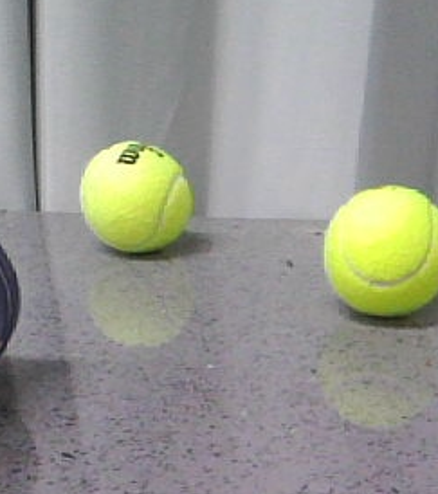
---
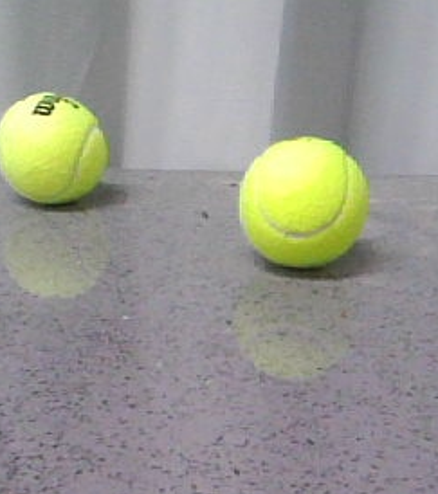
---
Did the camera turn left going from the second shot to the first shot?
yes

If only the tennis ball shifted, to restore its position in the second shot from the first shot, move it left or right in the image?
left

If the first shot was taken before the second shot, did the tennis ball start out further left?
no

